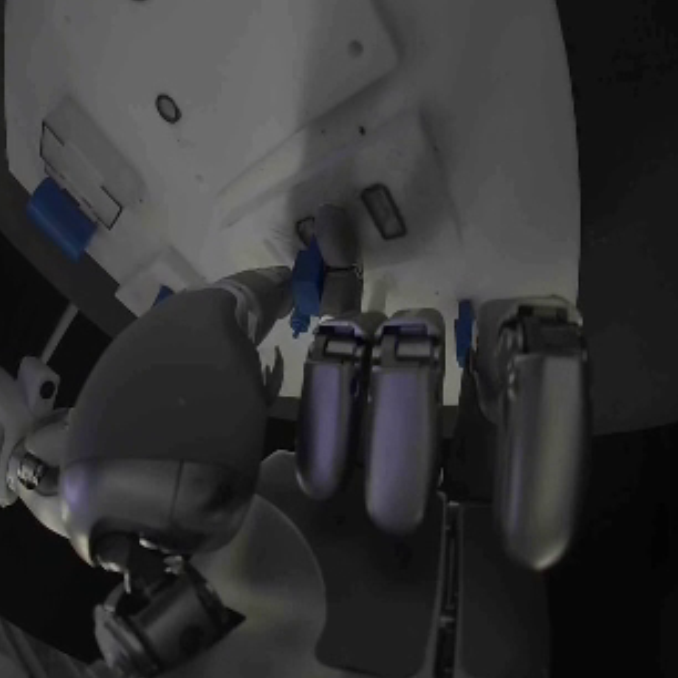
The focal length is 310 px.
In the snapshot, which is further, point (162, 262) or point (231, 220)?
point (162, 262)

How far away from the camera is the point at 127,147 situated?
12.6cm

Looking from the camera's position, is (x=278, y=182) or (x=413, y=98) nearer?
(x=413, y=98)

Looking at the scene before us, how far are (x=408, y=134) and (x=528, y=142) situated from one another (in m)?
0.044

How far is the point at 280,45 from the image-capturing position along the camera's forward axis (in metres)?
0.074

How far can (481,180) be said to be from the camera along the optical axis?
0.103 metres

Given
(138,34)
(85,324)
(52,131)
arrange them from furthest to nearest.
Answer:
(85,324), (52,131), (138,34)

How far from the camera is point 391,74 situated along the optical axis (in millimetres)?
82

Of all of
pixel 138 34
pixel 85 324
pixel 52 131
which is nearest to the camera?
pixel 138 34

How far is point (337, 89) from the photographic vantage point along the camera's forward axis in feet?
0.270

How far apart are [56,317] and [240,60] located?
1357mm

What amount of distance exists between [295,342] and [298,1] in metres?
0.197

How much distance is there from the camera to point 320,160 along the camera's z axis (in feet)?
0.369

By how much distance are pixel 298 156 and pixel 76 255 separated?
209 millimetres

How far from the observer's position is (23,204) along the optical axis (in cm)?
22.6

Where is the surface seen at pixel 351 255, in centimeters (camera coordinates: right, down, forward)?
(0.5, -2.7, 12.2)

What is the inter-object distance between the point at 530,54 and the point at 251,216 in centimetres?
12.7

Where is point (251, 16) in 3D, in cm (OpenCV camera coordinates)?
(-2.4, -7.8, 6.7)

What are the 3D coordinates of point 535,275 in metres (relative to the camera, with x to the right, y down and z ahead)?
(0.095, -0.021, 0.129)

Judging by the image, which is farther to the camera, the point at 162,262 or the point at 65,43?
the point at 162,262

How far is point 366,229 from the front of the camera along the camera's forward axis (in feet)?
0.412

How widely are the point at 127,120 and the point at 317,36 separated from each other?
11.4cm

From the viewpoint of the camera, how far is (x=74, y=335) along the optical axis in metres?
0.877
